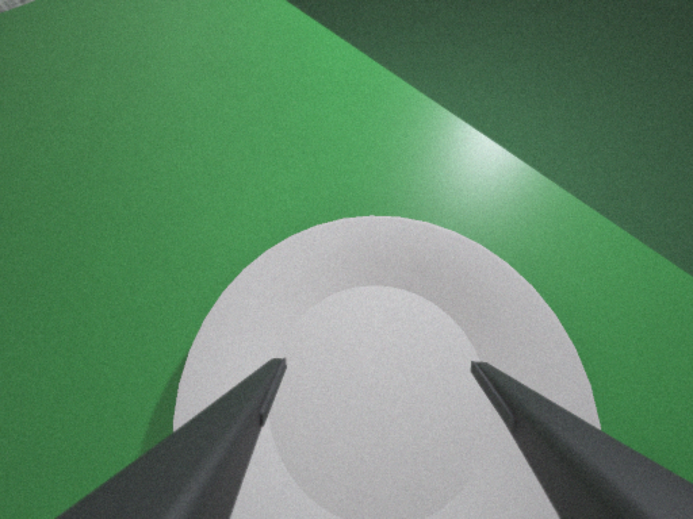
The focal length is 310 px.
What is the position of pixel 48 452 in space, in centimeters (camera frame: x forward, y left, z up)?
(19.5, 18.8, -12.1)

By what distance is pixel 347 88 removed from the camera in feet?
1.11

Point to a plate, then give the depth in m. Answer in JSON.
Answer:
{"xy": [385, 375], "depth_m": 0.199}

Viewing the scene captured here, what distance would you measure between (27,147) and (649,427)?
1.889 ft

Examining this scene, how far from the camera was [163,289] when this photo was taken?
0.24 meters

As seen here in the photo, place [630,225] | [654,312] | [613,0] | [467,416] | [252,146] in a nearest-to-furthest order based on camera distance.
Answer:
[467,416] → [654,312] → [252,146] → [630,225] → [613,0]

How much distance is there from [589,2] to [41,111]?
219.2 cm

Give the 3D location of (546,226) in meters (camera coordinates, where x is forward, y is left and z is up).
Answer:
(0.245, -0.157, 0.026)

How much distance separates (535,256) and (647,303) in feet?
0.25

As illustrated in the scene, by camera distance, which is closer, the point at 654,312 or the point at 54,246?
the point at 654,312

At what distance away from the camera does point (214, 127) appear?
32.3cm

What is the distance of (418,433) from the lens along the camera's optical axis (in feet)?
0.60

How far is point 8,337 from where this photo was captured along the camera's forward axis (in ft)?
0.76

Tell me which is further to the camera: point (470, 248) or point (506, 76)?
point (506, 76)

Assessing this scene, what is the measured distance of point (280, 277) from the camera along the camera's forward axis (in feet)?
0.74

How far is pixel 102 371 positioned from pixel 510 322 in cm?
27.9

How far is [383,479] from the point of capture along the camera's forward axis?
0.17 m

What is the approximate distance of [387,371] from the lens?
0.20m
